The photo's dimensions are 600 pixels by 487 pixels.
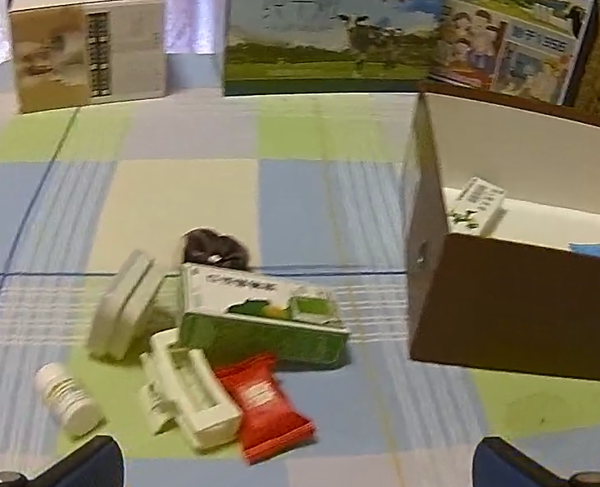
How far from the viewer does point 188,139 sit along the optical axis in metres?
0.660

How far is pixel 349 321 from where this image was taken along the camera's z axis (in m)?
0.474

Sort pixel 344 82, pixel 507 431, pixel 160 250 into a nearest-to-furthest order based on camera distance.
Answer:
pixel 507 431, pixel 160 250, pixel 344 82

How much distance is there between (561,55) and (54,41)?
63.8 cm

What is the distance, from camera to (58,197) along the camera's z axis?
0.559m

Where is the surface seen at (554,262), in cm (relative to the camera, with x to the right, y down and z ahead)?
(16.6, 1.0, 37.5)

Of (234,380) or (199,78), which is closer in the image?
(234,380)

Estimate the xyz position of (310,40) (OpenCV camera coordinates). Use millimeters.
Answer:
(12, -250, 724)

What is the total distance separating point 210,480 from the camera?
353mm

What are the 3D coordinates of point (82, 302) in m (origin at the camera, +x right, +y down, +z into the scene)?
(-0.171, 0.044, 0.459)

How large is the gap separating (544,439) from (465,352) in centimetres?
8.8

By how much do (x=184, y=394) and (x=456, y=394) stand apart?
0.195 m

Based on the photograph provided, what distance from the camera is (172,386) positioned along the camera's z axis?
0.371 m

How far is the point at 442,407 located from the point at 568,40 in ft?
1.860

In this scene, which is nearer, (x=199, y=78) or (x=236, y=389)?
(x=236, y=389)

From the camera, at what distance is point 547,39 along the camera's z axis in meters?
0.745

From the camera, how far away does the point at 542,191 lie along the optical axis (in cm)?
61.8

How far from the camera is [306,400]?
40.8 cm

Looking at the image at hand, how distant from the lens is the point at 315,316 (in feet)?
1.383

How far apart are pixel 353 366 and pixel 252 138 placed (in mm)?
328

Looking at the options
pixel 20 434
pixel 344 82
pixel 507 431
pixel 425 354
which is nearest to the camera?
pixel 20 434

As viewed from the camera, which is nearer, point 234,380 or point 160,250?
point 234,380

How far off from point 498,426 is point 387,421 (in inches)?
3.23
